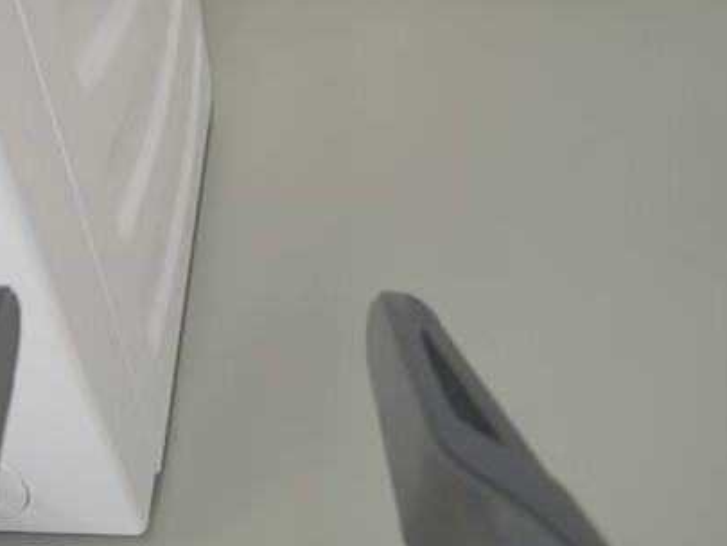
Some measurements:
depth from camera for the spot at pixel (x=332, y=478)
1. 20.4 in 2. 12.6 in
1. 20.4 in
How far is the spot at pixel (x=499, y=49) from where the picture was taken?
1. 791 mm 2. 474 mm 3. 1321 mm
1. 791 mm
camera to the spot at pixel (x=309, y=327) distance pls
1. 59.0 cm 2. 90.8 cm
1. 59.0 cm
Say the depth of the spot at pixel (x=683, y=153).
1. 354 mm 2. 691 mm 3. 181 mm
2. 691 mm
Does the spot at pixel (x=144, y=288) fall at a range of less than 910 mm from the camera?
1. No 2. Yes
2. Yes
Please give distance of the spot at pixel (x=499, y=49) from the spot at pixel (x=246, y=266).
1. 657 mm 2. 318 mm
2. 318 mm
